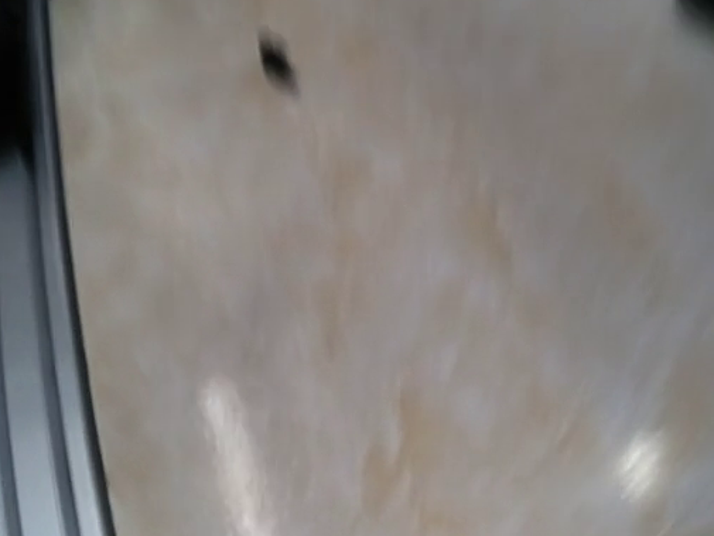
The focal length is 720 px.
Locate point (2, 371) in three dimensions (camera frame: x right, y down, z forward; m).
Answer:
(-0.170, 0.048, 0.323)

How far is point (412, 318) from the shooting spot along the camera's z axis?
11.22 inches

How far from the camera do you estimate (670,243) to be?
271 millimetres

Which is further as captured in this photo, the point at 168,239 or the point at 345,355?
the point at 168,239

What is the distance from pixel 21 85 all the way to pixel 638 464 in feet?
1.292

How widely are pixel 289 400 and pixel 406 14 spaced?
0.205m

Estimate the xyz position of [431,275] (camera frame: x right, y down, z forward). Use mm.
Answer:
(30, 3, 291)

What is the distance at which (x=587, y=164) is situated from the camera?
0.296 meters

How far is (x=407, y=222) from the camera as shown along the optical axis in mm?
305

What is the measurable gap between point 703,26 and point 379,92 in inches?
6.20

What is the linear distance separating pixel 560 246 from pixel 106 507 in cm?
21.4

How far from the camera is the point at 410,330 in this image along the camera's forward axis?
0.928 ft

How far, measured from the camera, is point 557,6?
33.8 cm

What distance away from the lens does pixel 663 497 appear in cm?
23.1

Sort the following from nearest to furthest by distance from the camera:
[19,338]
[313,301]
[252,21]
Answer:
[313,301] → [19,338] → [252,21]

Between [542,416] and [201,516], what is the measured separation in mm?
136

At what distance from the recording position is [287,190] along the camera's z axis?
1.077ft

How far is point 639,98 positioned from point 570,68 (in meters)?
0.035

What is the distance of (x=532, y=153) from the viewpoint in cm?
30.5

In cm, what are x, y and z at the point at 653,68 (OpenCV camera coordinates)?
(13.5, -9.1, 30.9)

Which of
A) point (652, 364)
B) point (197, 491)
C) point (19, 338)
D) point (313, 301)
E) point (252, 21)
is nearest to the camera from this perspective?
point (652, 364)

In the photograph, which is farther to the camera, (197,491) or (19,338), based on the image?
(19,338)
